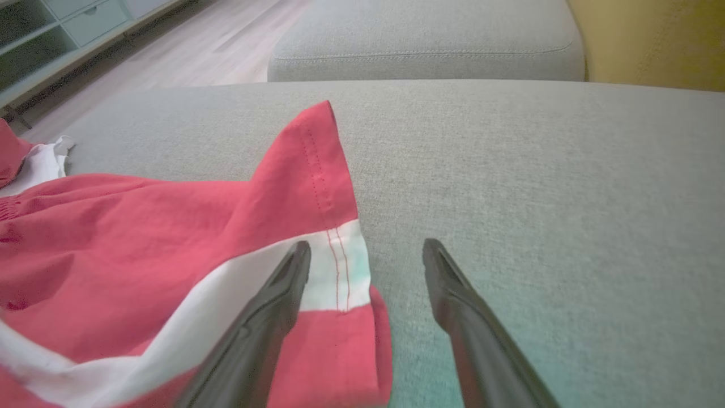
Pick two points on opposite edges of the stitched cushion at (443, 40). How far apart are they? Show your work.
True size ~ 51.7 cm
Endpoints: (278, 41), (582, 40)
Size in the image = sqrt((582 - 278)**2 + (41 - 40)**2) = 304 px
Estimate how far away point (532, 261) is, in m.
0.15
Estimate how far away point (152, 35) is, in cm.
206.4
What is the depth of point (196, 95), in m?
0.38
